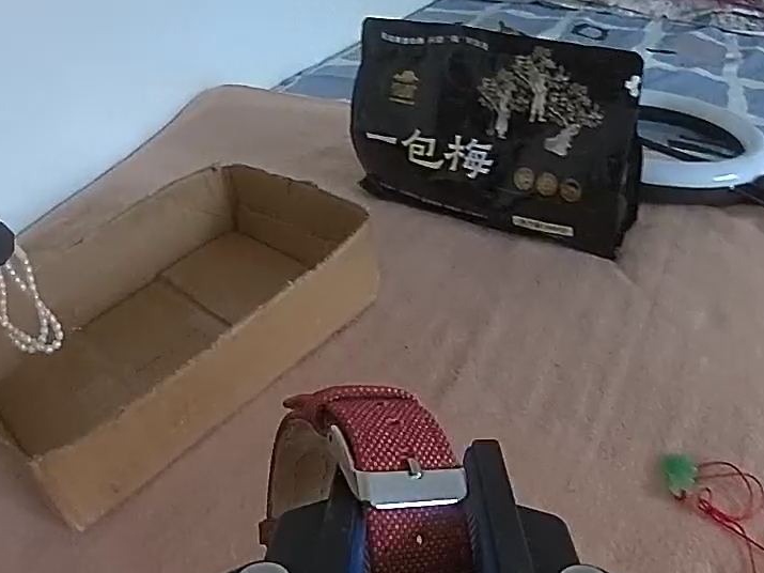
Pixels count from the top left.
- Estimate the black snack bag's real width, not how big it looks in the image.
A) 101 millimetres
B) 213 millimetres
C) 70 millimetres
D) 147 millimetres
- D
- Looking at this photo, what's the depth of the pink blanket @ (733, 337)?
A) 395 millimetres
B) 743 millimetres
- A
